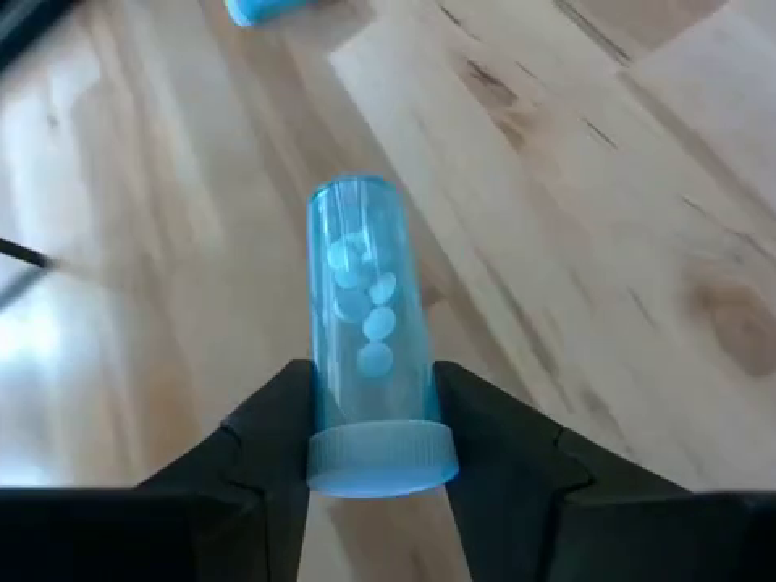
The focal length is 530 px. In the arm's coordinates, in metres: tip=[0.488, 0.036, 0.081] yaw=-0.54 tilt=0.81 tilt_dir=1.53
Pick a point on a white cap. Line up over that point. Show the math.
White cap: pixel (387, 458)
Spot straight below the gripper: (383, 386)
Offset right in the picture ≈ 0.009 m
Offset up in the picture ≈ -0.015 m
Picture right, in the arm's axes = (cos(yaw), sin(yaw)) = (cos(-0.54), sin(-0.54)) = (0.858, -0.514)
Picture up, in the arm's axes = (-sin(yaw), cos(yaw)) = (0.514, 0.858)
Move = offset right × picture right + offset up × picture up = 0.009 × (0.858, -0.514) + (-0.015) × (0.514, 0.858) = (0.000, -0.017) m
Goal = tip + move = (0.488, 0.036) + (0.000, -0.017) = (0.488, 0.019) m
Distance to move = √(0.000² + (-0.017)²) = 0.017 m
Already lined up (within 0.02 m)? 0.017 < 0.02, so yes
